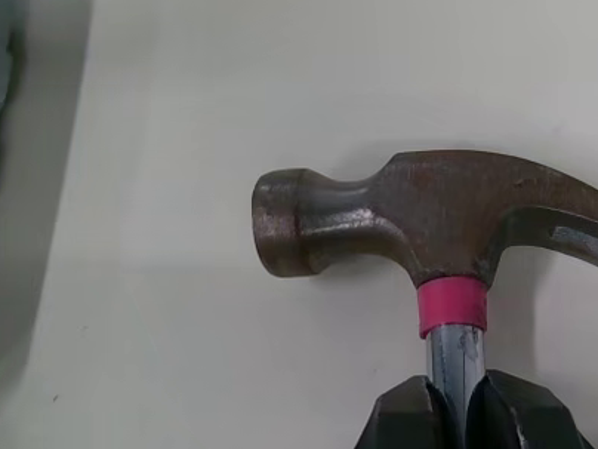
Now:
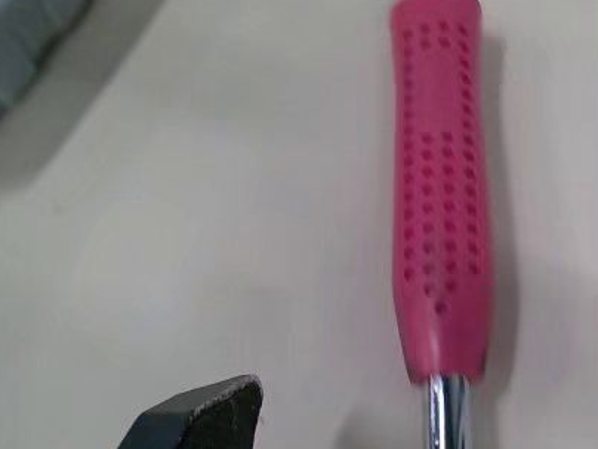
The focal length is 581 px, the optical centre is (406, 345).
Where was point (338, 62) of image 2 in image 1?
[270, 121]
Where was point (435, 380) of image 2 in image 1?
moved
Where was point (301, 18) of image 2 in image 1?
[211, 84]
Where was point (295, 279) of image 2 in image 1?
[316, 401]
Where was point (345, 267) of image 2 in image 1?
[366, 366]
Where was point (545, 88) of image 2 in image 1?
[518, 52]
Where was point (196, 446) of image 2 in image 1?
on the gripper
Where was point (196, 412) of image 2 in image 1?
on the gripper
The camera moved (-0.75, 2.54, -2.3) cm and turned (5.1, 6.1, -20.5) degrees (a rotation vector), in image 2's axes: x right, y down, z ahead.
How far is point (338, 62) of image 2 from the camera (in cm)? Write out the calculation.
Same point in image 1: (270, 121)
Lens distortion: small
Without the rotation = (270, 121) rotated by (-5.1, -6.1, 20.5) degrees = (288, 130)
Shift in y = 130 - 62 = 68 px
Pixels from centre = 130 - 345 = -215 px
Depth = (focal length · move down - pixels from centre · move ahead) / shift = (581 · 2.54 - (-215) · (-2.3)) / 68 = (1475.74 - 494.5) / 68 = 981.24 / 68 = 14.4 cm
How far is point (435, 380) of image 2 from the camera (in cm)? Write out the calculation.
Same point in image 1: it moved, so can't triangulate
Depth ≈ 10.3 cm
